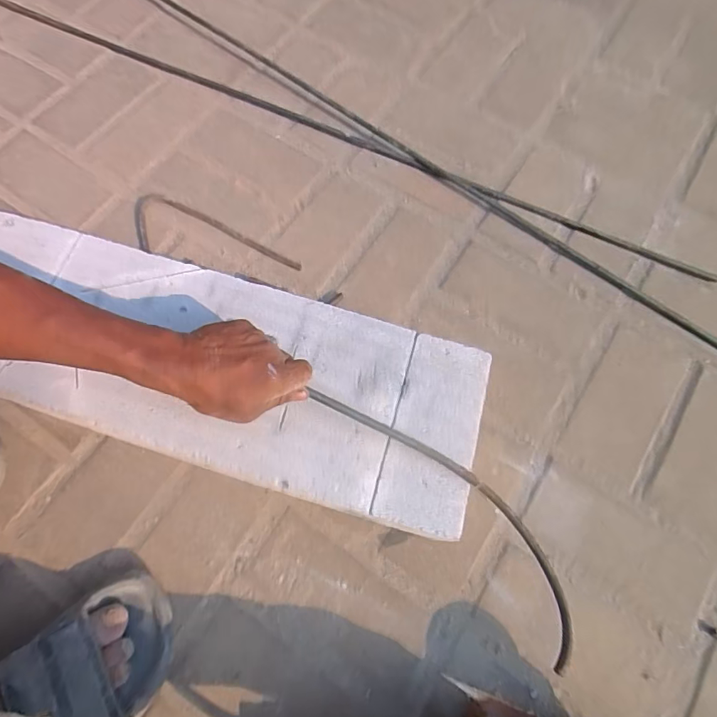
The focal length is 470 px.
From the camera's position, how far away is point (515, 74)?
2.486 ft

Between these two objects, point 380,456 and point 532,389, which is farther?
point 532,389

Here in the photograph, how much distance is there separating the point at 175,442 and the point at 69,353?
14.7 cm

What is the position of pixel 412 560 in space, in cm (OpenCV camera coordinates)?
(5.3, 21.4, 51.0)

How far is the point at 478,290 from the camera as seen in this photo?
0.629 m

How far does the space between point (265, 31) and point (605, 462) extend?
831 mm

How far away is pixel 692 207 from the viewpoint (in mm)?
698

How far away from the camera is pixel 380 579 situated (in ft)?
1.626

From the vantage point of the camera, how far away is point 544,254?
650 millimetres

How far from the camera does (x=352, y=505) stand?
0.448 meters

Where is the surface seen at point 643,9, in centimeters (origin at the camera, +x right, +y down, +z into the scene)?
(44.2, -55.4, 80.1)

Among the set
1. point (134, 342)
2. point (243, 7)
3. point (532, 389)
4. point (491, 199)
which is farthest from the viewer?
point (243, 7)

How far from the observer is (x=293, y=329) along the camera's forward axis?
502 millimetres

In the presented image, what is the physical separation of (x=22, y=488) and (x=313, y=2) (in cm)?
86.9

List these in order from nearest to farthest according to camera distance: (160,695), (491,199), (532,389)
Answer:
(160,695) → (532,389) → (491,199)

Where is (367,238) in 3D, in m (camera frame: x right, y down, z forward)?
(0.007, -0.164, 0.640)

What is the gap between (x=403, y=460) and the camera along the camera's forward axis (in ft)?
1.545

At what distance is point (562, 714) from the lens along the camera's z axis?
0.482m

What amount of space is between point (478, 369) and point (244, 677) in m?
0.389

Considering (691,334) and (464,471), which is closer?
(464,471)

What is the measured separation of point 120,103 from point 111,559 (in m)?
0.644

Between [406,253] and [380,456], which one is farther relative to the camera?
[406,253]

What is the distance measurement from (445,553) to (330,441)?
177 mm
